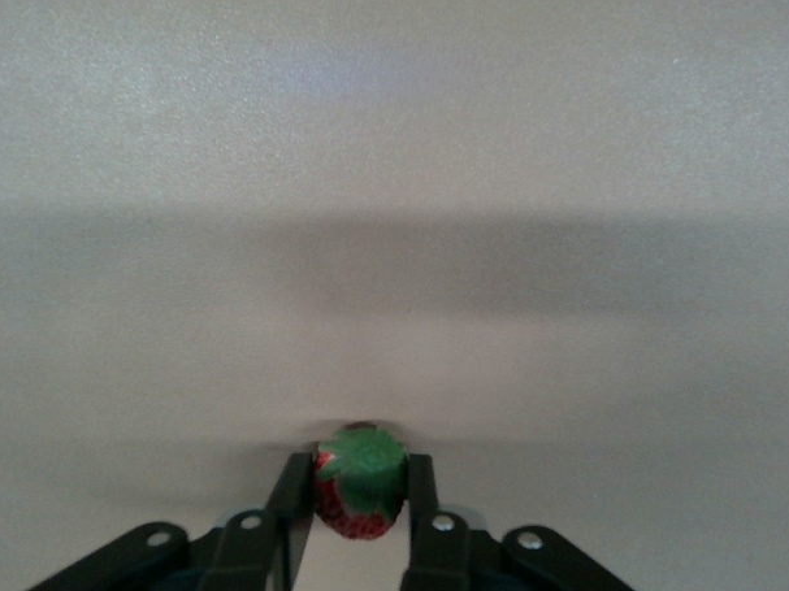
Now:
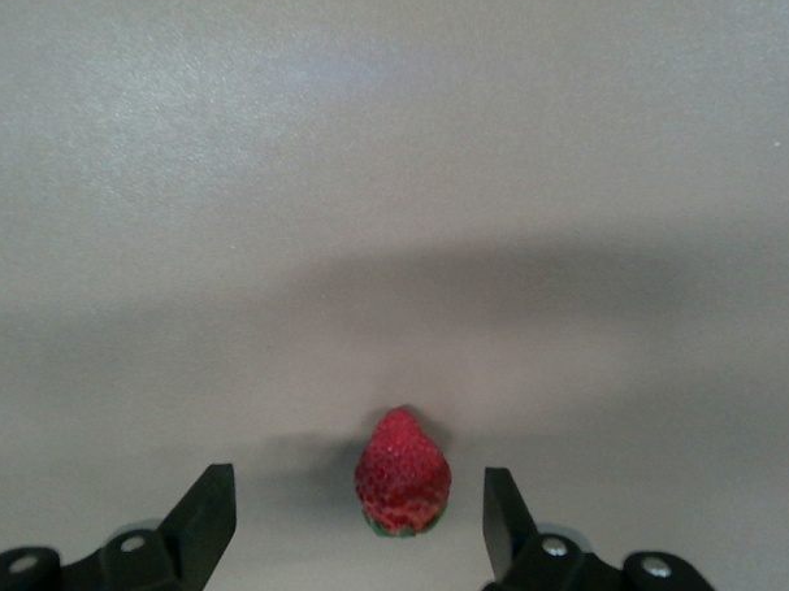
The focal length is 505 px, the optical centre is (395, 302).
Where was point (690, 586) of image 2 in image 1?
on the gripper
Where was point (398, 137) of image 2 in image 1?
[129, 501]
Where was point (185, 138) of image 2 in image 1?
out of view
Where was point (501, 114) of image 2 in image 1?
[225, 496]
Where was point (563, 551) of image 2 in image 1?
on the gripper
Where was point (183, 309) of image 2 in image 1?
out of view
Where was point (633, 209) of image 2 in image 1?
[343, 580]
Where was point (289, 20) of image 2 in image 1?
[25, 395]
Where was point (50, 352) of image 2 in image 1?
out of view
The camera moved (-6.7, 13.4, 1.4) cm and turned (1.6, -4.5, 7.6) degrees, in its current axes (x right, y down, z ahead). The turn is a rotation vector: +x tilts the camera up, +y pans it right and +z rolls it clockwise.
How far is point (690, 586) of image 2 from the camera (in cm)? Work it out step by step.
In image 1: it moves with the camera, so can't triangulate
Estimated depth ~ 9.5 cm
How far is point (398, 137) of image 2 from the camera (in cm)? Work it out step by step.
In image 1: (129, 501)
Lens distortion: small
Without the rotation = (129, 501) rotated by (-1.6, 4.5, -7.6) degrees = (203, 540)
Parallax in y = 540 - 137 = 403 px
Pixels from centre = 540 - 302 = 238 px
Depth = (focal length * move down - pixels from centre * move ahead) / parallax = (505 * 13.4 - 238 * 1.4) / 403 = (6767 - 333.2) / 403 = 6433.8 / 403 = 16.0 cm
